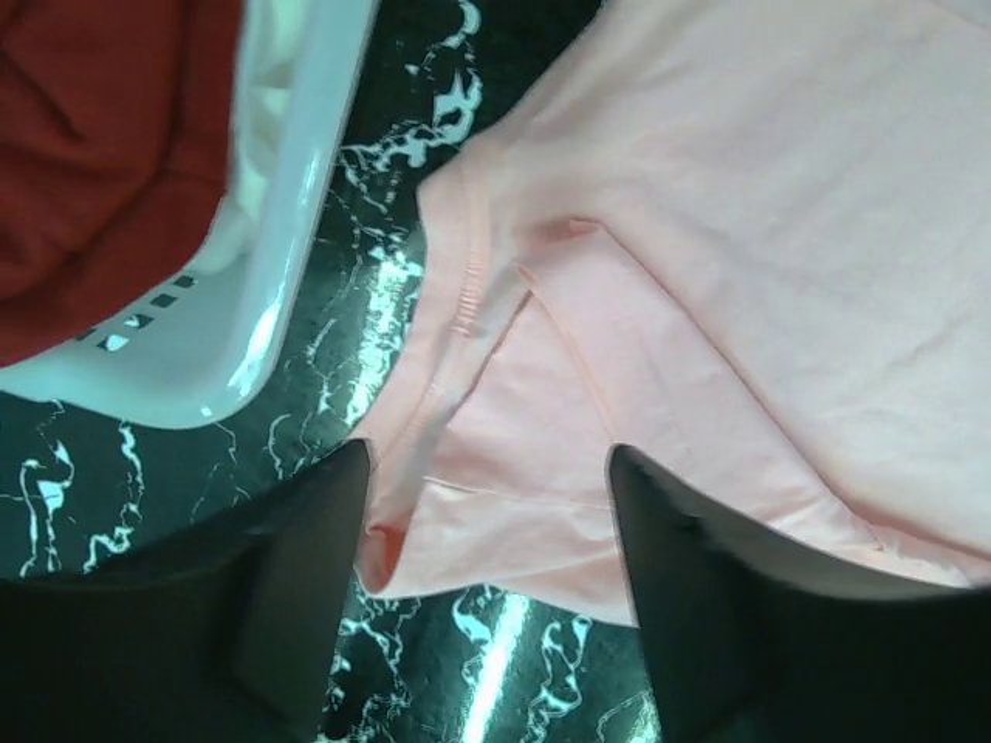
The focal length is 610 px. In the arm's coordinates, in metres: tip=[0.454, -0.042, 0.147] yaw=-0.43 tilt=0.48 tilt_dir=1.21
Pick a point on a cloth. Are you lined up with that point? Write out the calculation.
Cloth: at (709, 259)
Where the gripper would land: (504, 310)
Error right in the picture ~ 0.086 m
Error up in the picture ~ 0.025 m
Picture right, in the arm's axes = (cos(yaw), sin(yaw)) = (cos(-0.43), sin(-0.43)) = (0.909, -0.417)
Picture up, in the arm's axes = (-sin(yaw), cos(yaw)) = (0.417, 0.909)
Move = error right * picture right + error up * picture up = 0.086 * (0.909, -0.417) + 0.025 * (0.417, 0.909) = (0.089, -0.013) m
Goal = tip + move = (0.454, -0.042) + (0.089, -0.013) = (0.543, -0.055) m
Length of the move = sqrt(0.089**2 + (-0.013)**2) = 0.090 m
Lined up (within 0.02 m)? 0.090 >= 0.02, so no
